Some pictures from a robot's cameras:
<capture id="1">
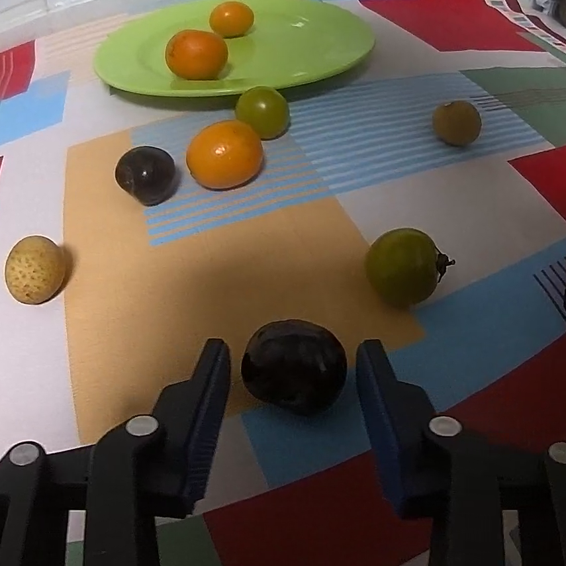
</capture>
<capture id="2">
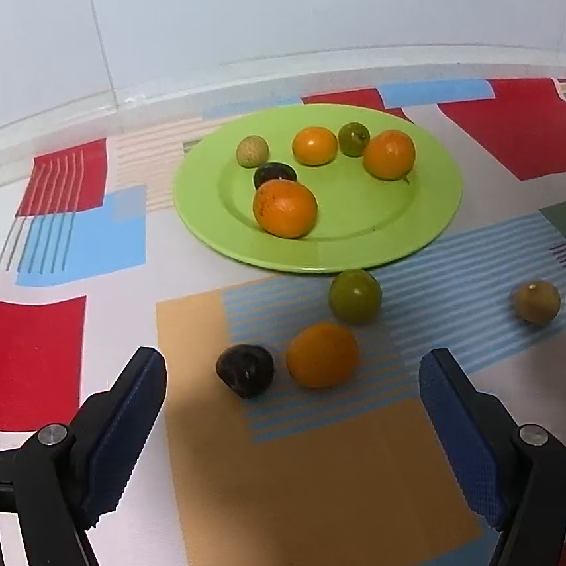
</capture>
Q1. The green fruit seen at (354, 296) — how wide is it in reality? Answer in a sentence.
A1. It's about 0.028 m across.

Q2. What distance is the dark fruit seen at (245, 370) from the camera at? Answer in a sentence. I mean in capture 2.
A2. It's about 0.181 m away.

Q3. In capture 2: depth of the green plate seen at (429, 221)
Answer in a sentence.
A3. The depth is 0.254 m.

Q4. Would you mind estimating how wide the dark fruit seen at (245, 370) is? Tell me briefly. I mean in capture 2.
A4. roughly 0.026 m

